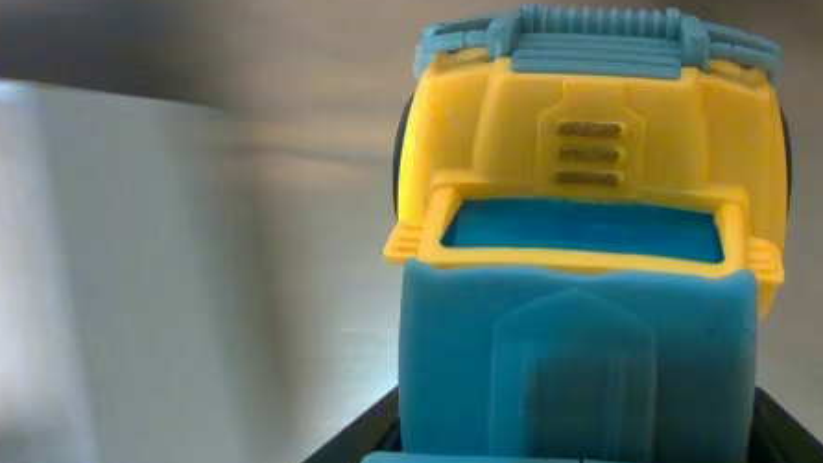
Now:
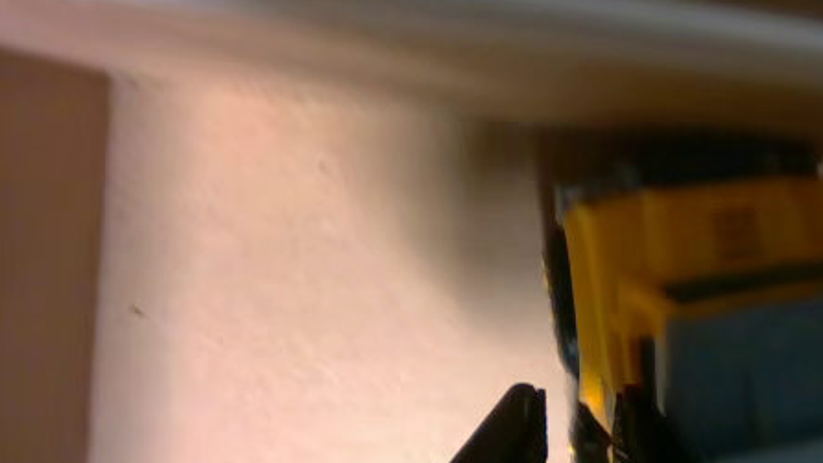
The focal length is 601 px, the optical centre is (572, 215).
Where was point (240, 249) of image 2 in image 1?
[37, 186]
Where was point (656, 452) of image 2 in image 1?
on the gripper
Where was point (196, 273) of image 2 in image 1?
[20, 202]
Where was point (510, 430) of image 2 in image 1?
on the gripper
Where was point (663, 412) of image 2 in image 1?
on the gripper
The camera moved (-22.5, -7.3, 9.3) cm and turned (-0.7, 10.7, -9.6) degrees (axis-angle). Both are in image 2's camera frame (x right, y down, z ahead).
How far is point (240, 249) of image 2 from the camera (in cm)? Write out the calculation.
In image 1: (37, 186)
Lens distortion: small
With the camera's turn undone = (37, 186) rotated by (0.7, -10.7, 9.6) degrees = (-191, 52)
Disparity in x = -191 − 240 = -431 px
Pixels from centre = -191 − 572 = -763 px
Depth = (focal length × move right − pixels from centre × move ahead) / disparity = (601 × (-22.5) − (-763) × 9.3) / (-431) = (-13522.5 − (-7095.9)) / (-431) = -6426.6 / (-431) = 14.9 cm
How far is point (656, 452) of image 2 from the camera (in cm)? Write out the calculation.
In image 1: it moves with the camera, so can't triangulate
Depth by eye ≈ 7.2 cm
